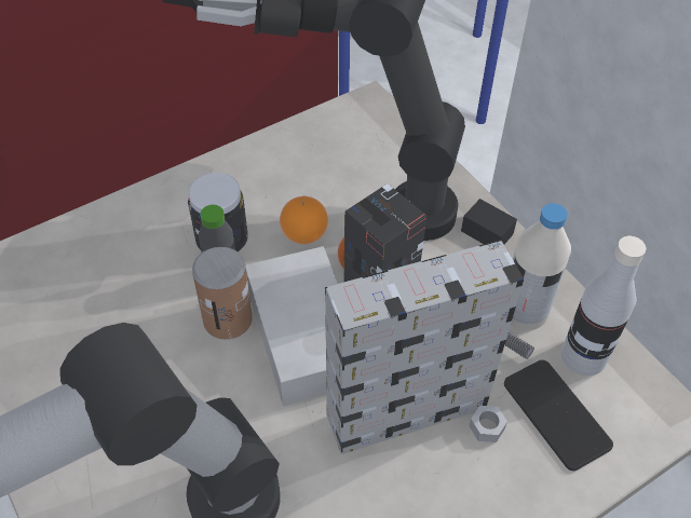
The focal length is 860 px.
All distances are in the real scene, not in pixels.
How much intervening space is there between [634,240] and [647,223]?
2.148 ft

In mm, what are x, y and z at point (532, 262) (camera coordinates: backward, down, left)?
(-1044, 5, -228)

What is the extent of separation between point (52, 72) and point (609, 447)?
93.0 centimetres

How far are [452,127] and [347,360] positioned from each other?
40.4 centimetres

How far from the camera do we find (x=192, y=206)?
1157 millimetres

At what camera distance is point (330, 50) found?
5.092 ft

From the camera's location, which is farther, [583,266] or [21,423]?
[583,266]

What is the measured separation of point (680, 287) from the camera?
156.1 centimetres

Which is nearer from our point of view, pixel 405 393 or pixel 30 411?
pixel 30 411

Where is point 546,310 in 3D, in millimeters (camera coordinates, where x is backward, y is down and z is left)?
(-1126, 67, -265)

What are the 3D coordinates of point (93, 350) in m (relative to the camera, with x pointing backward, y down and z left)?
(-0.694, 0.074, 0.204)

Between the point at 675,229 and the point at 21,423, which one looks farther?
the point at 675,229

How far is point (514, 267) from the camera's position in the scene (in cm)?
87.1

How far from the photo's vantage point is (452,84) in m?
2.461

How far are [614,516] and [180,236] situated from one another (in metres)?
1.034

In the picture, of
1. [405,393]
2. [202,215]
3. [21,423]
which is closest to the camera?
[21,423]

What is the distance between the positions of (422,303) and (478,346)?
0.134m

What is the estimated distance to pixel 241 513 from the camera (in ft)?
3.140

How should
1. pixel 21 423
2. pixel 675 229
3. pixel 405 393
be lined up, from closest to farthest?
1. pixel 21 423
2. pixel 405 393
3. pixel 675 229

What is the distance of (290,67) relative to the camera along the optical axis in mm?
1525

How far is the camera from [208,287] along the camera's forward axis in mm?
1045

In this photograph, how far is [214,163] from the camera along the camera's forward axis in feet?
4.388

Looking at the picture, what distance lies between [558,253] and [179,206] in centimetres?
56.7
